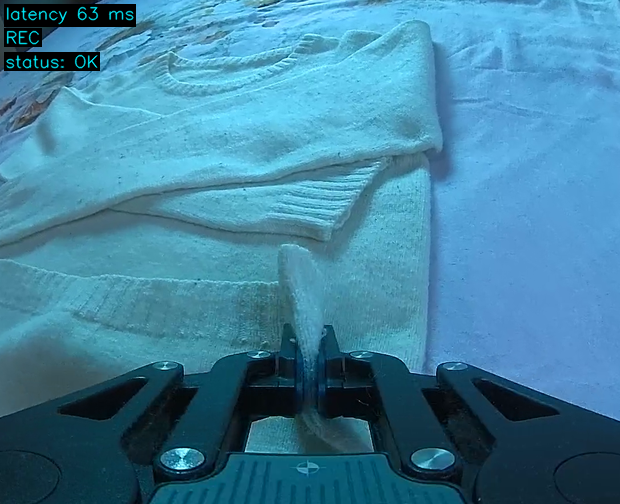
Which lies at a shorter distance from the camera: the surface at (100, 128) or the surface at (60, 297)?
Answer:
the surface at (60, 297)
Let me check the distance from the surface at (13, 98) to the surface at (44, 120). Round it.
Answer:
35 centimeters
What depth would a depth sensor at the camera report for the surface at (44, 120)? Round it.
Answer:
38 centimeters
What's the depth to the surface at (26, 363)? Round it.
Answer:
16 centimeters
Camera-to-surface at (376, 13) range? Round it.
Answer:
40 centimeters
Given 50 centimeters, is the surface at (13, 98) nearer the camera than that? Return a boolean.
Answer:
false
